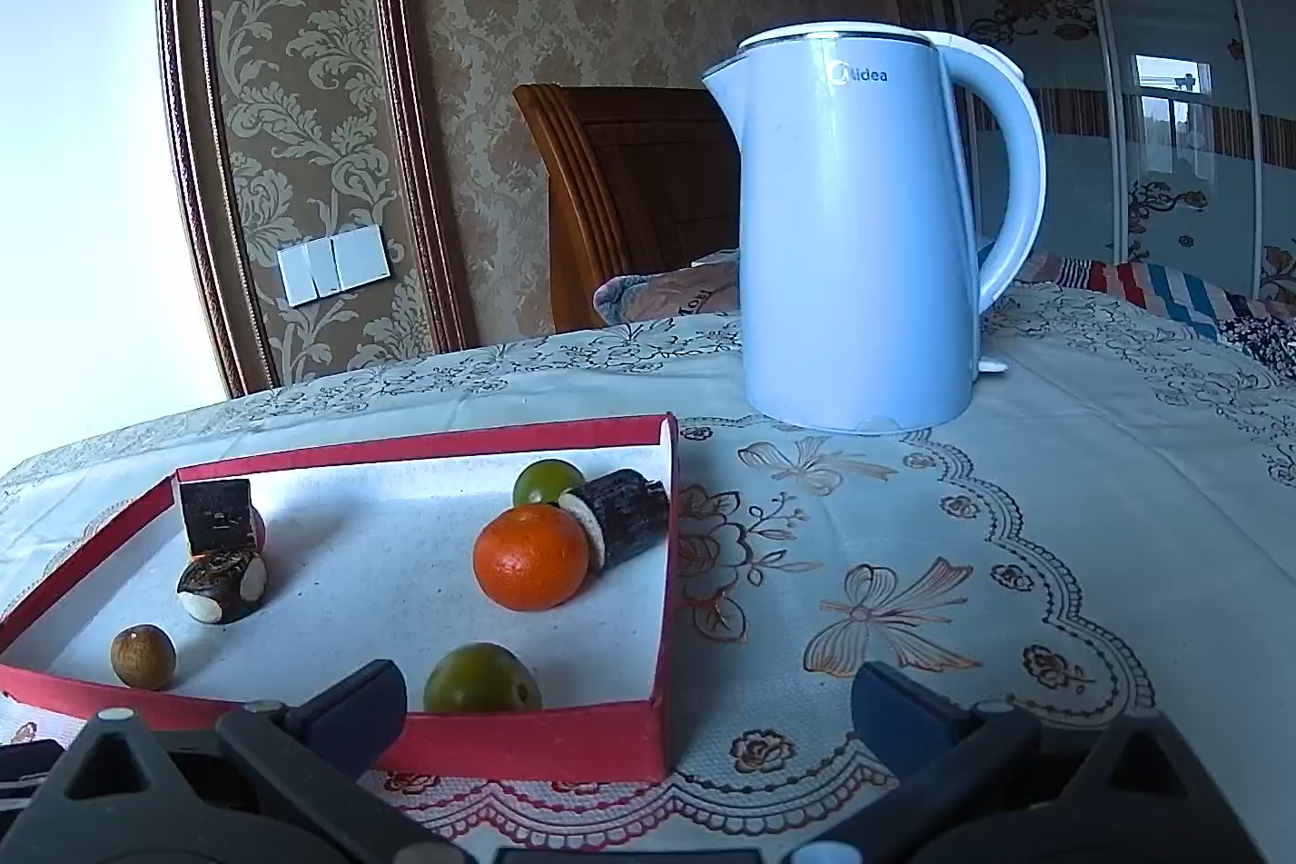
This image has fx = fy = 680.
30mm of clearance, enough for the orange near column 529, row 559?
nope
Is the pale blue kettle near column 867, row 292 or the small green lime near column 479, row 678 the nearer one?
Pretty sure it's the small green lime.
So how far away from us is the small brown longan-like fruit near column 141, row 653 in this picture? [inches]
Somewhere near 8.4in.
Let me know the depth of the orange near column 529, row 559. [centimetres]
23.9cm from the camera.
